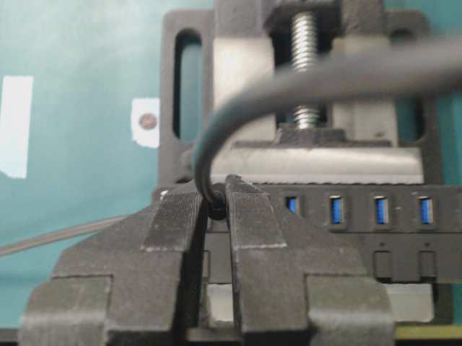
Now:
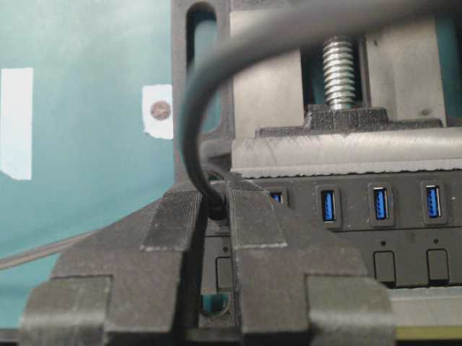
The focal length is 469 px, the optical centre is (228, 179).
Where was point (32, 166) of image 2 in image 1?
[27, 166]
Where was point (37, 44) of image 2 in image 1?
[38, 56]
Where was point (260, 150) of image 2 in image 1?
[235, 159]
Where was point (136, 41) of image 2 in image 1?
[129, 59]
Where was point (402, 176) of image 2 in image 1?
[355, 188]
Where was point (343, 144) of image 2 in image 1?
[307, 158]
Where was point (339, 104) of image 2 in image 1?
[305, 124]
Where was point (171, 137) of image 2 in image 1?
[156, 145]
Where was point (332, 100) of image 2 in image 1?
[299, 120]
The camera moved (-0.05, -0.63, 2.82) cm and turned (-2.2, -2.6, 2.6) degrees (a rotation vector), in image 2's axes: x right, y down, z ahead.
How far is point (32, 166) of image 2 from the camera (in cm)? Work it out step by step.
In image 1: (27, 166)
Lens distortion: small
Corrected for the turn = (27, 166) rotated by (2.2, 2.6, -2.6) degrees = (51, 157)
Shift in x = 51 - 32 = 19 px
Pixels from centre = 51 - 228 = -177 px
Depth = (focal length * move right - pixels from centre * move ahead) / shift = (469 * (-0.05) - (-177) * 2.82) / 19 = (-23.45 - (-499.14)) / 19 = 475.69 / 19 = 25.0 cm
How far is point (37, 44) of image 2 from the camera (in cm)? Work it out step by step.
In image 1: (38, 56)
Lens distortion: small
Corrected for the turn = (38, 56) rotated by (2.2, 2.6, -2.6) degrees = (55, 47)
Shift in x = 55 - 37 = 18 px
Pixels from centre = 55 - 228 = -173 px
Depth = (focal length * move right - pixels from centre * move ahead) / shift = (469 * (-0.05) - (-173) * 2.82) / 18 = (-23.45 - (-487.86)) / 18 = 464.41 / 18 = 25.8 cm
